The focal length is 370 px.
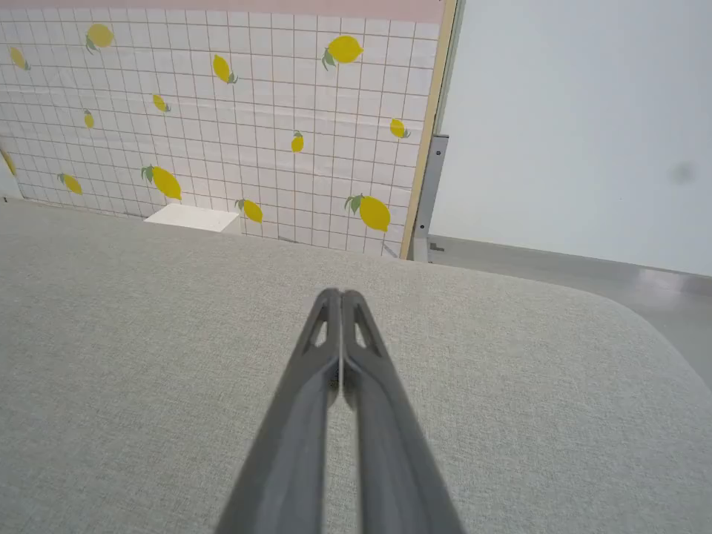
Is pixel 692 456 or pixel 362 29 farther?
pixel 362 29

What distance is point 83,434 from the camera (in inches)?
8.43

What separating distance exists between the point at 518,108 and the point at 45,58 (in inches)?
43.99

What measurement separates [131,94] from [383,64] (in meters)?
0.591

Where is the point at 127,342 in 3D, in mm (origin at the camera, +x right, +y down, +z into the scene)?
(-183, 61, 279)

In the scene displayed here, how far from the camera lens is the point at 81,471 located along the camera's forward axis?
7.78 inches

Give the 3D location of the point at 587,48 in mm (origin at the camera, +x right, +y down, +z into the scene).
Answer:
(476, -449, 769)

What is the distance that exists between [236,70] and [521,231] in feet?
2.629

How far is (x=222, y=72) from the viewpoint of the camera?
75.5 cm

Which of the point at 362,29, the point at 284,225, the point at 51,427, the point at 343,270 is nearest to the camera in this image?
the point at 51,427

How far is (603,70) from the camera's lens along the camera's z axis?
78.6cm

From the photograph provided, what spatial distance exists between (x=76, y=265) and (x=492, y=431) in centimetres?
41.5

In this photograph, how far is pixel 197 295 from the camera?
0.336 m

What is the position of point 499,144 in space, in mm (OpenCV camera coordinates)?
(342, -291, 896)

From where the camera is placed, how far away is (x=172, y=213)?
3.002 feet

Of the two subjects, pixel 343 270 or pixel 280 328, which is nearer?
pixel 280 328

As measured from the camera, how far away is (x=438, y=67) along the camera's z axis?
69.2 centimetres

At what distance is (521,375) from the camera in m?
0.308

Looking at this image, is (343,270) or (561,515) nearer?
(561,515)

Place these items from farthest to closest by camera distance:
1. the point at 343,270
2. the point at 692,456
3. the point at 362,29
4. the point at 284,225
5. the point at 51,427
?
1. the point at 284,225
2. the point at 362,29
3. the point at 343,270
4. the point at 692,456
5. the point at 51,427

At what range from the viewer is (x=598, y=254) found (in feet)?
3.272

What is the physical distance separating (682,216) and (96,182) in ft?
4.961

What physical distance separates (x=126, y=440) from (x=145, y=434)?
0.038 ft
